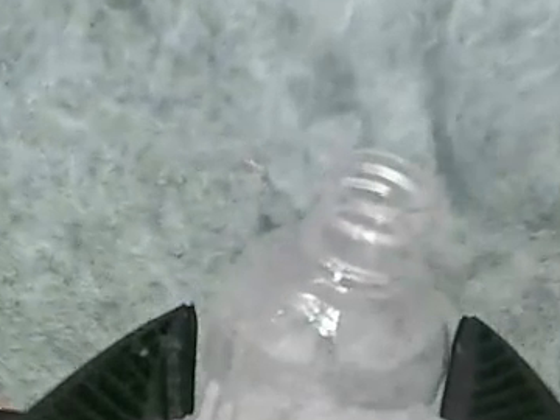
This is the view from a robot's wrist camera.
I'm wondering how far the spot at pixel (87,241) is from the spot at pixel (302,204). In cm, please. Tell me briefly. About 4.7 centimeters.
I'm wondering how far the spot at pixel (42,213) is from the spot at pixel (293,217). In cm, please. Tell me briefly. About 5.3 centimeters.
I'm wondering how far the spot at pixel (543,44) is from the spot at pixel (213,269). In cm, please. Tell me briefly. About 7.7 centimeters.
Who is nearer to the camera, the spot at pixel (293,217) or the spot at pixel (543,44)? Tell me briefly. The spot at pixel (543,44) sits closer.
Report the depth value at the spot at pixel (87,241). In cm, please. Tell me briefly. 14.9 centimeters or so.
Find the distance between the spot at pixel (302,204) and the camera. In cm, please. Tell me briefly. It's roughly 14.0 centimeters from the lens.
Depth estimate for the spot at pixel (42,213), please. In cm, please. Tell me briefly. About 14.6 centimeters.
